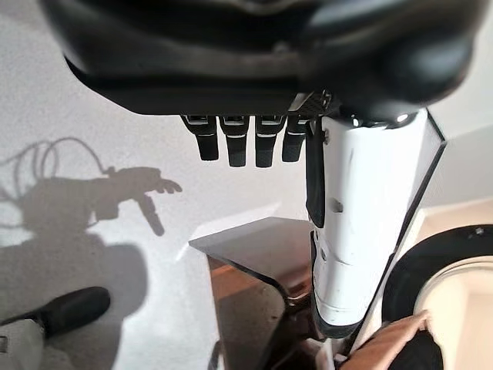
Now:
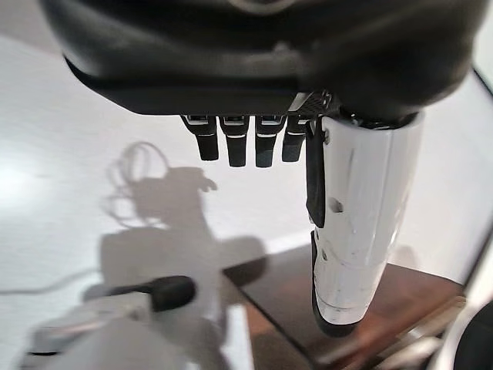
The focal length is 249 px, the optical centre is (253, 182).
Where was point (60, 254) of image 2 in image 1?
out of view
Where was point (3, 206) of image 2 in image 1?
out of view
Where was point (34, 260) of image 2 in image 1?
out of view
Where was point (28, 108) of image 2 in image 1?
out of view
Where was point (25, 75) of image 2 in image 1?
out of view
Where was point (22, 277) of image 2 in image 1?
out of view
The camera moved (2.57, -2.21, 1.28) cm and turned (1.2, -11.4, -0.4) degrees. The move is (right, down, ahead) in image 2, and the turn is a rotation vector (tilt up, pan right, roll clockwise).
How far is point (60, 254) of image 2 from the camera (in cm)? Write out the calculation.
Same point in image 1: out of view, so can't triangulate
Depth ≈ 48.6 cm
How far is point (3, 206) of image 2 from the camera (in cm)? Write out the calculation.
Same point in image 1: out of view, so can't triangulate
Depth ≈ 45.7 cm
